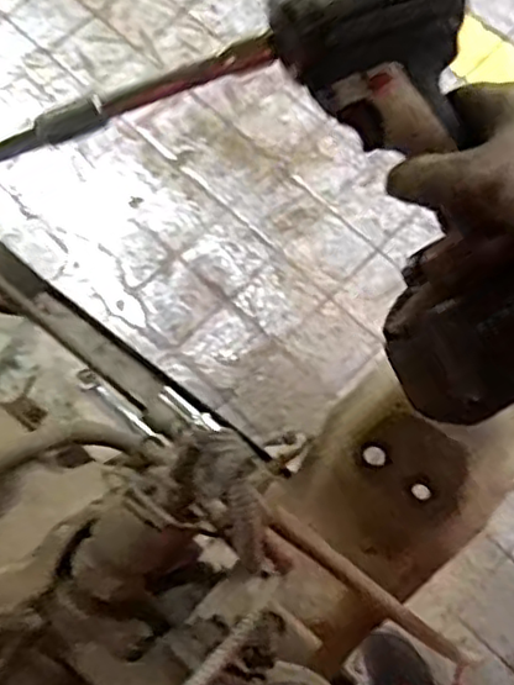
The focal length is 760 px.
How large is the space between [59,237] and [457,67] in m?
1.021

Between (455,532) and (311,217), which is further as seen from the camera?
(311,217)

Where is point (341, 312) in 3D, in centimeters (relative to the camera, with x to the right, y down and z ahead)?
(18.2, -6.2, 160.0)

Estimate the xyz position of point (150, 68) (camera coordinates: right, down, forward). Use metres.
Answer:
(-0.248, -0.650, 1.856)

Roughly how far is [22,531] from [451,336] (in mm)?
245

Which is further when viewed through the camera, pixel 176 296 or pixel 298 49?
pixel 176 296

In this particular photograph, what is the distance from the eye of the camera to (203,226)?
167.6cm

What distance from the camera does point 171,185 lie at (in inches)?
68.24

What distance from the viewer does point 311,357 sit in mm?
1567

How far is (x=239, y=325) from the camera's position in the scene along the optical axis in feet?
5.234

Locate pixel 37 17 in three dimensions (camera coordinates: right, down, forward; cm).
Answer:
(-52.0, -78.0, 191.4)

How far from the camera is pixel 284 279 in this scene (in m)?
1.618

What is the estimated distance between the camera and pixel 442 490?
50.2 cm

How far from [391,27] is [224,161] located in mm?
1327

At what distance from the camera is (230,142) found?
5.762 feet

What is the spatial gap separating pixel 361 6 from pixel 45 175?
142.8 centimetres

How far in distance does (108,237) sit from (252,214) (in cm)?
31.8

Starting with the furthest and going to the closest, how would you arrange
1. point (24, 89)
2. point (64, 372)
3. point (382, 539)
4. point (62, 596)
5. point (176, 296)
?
point (24, 89) → point (176, 296) → point (64, 372) → point (382, 539) → point (62, 596)

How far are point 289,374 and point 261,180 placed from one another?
46.3 centimetres

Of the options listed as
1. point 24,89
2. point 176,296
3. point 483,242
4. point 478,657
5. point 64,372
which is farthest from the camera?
point 24,89

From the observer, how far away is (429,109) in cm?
44.6

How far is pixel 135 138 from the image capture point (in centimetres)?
176.4

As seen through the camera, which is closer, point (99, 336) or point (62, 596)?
point (62, 596)
